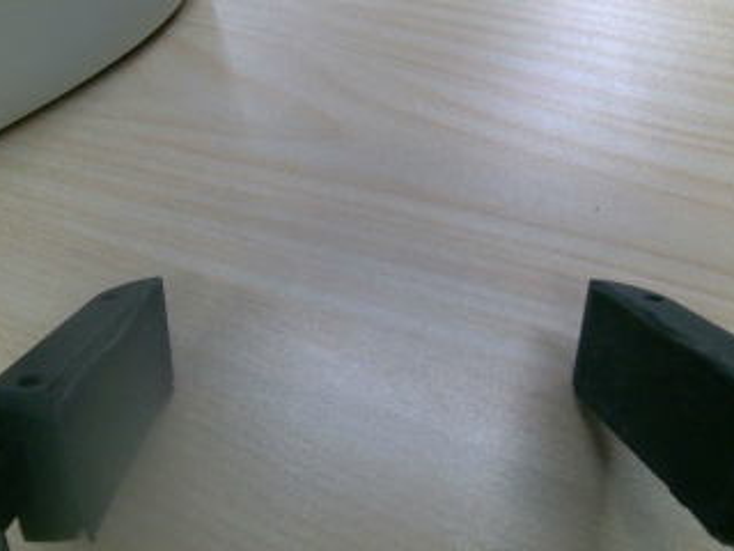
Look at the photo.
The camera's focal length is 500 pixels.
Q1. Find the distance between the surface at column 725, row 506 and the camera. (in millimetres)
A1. 67 millimetres

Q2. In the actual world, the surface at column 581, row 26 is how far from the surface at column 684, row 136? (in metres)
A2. 0.051 metres

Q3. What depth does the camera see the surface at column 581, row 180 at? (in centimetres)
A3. 13.8 centimetres

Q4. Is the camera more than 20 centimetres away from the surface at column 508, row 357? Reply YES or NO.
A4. NO

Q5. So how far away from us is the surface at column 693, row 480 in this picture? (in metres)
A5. 0.071 metres

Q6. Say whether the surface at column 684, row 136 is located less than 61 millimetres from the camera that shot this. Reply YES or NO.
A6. NO

